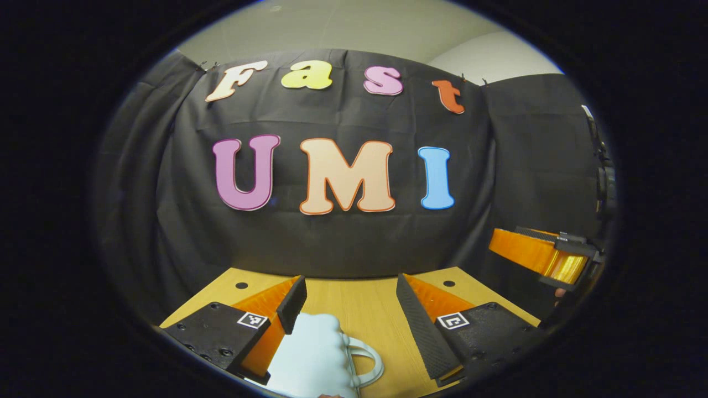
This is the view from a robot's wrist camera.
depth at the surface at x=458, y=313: 6.2 cm
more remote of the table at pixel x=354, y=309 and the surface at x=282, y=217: The surface at x=282, y=217
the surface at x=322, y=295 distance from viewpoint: 54.9 cm
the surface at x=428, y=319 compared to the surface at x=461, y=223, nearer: The surface at x=428, y=319
